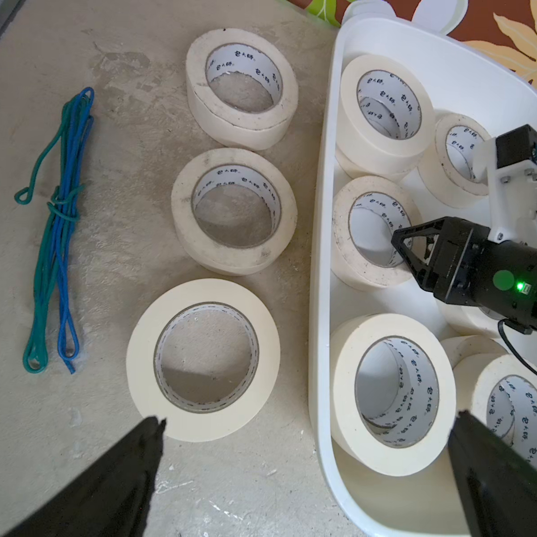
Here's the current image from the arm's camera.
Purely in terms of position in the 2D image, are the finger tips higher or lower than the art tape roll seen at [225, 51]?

In the 2D image, the finger tips appear lower than the art tape roll seen at [225, 51].

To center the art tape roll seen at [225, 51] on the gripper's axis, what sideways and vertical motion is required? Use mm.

Move the gripper 94 millimeters left and 133 millimeters up.

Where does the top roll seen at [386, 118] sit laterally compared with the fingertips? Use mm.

It's 93 millimeters right.

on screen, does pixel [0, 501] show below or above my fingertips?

Pixel [0, 501] appears below the fingertips in the 2D image.

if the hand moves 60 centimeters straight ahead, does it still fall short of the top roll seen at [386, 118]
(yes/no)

no

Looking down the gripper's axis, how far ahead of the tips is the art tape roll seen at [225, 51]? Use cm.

Something like 32.2 centimeters.

